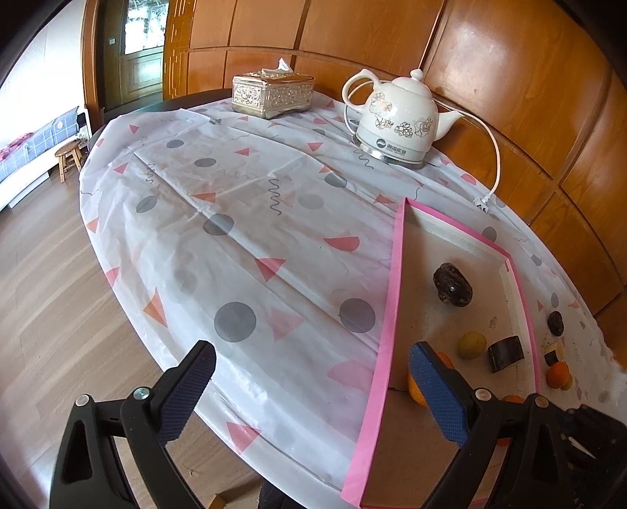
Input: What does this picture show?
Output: Two black gripper arms reach over a table with a patterned cloth, which holds a white kettle, a tissue box and a pink-edged tray with fruit and dark objects.
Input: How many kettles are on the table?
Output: One
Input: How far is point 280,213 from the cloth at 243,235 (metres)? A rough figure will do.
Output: around 0.05 m
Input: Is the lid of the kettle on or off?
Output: On
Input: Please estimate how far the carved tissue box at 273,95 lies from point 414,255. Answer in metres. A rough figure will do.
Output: around 0.43 m
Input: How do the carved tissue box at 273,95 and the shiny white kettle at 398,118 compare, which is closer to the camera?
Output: the shiny white kettle
